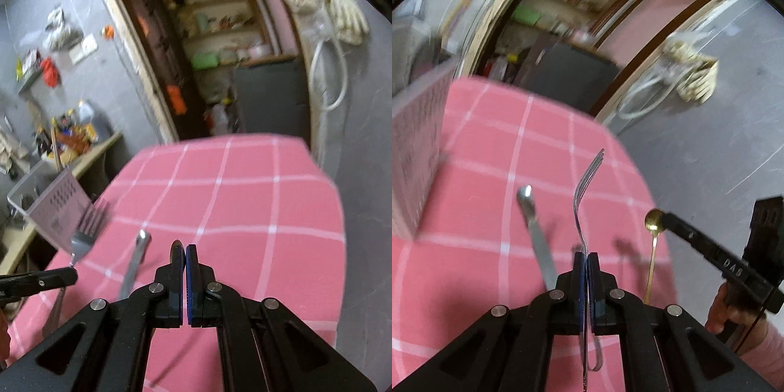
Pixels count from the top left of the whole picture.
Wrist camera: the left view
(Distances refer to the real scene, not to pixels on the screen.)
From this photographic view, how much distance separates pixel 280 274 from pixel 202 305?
0.438ft

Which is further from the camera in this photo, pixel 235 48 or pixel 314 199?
pixel 235 48

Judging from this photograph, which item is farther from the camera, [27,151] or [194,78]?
[194,78]

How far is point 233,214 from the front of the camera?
0.26 m

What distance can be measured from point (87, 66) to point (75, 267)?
0.88m

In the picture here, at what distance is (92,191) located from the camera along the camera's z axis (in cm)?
92.4

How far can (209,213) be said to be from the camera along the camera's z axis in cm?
27.7

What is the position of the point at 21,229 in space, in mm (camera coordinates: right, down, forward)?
(-605, 111, 421)

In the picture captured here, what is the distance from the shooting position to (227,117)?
5.296 feet

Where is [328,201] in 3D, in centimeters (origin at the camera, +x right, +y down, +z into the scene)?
(18.9, 0.5, 21.3)

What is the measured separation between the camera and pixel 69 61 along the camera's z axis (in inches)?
22.74

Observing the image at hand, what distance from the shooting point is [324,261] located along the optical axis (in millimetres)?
158

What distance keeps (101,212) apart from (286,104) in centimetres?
112.2

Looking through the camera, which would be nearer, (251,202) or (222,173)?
(251,202)

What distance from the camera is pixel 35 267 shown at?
1.646 feet

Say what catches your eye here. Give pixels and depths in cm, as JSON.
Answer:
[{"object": "cluttered side counter", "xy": [78, 150], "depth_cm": 75.6}, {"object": "holder", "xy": [58, 205], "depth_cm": 24.0}, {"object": "fork", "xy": [88, 229], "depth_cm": 29.9}]

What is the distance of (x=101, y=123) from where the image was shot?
769 millimetres

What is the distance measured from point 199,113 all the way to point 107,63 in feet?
3.50
